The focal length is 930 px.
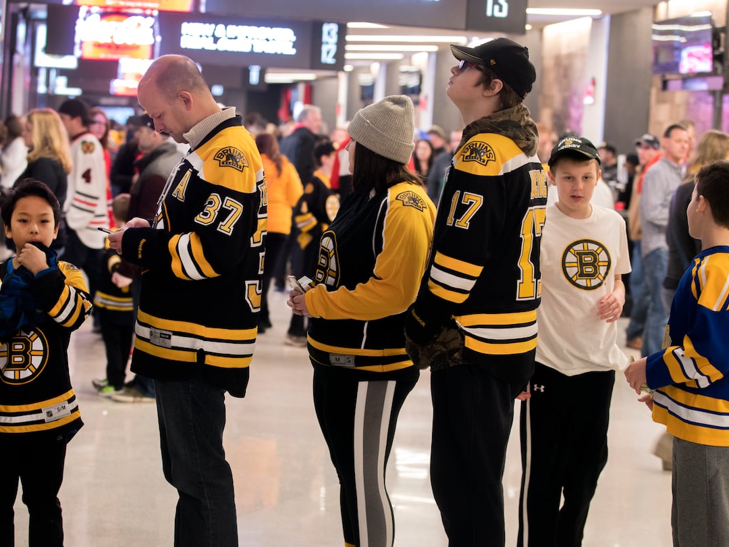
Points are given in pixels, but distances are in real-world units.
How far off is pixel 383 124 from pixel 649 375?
3.58 ft

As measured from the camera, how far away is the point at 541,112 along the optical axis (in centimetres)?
1731

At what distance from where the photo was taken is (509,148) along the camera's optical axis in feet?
8.36

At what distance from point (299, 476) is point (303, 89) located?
2696cm

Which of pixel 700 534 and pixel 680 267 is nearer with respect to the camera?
pixel 700 534

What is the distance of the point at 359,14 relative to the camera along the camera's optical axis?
8.86 metres

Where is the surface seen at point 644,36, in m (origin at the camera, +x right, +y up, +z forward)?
(4.09, 3.47, 13.78)

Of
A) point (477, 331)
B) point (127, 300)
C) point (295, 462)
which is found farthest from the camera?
point (127, 300)

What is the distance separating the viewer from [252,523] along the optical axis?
3.82m

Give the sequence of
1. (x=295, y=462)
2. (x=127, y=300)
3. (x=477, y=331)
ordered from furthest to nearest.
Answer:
(x=127, y=300)
(x=295, y=462)
(x=477, y=331)

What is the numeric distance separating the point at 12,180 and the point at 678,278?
18.2 feet

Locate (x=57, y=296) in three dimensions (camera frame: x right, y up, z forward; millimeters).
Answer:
(-914, -67, 2759)

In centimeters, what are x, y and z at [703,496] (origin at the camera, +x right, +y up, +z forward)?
(98, -64, 272)

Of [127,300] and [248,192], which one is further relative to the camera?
[127,300]

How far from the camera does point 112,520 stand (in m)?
3.76

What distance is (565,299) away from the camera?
3101mm

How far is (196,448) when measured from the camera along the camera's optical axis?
2707mm

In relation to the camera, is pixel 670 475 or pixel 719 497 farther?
pixel 670 475

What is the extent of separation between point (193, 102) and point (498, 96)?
88 cm

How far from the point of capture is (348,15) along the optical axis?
29.0ft

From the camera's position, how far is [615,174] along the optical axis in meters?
11.4

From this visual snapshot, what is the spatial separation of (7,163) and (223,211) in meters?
6.44

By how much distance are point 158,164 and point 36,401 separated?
8.72 feet
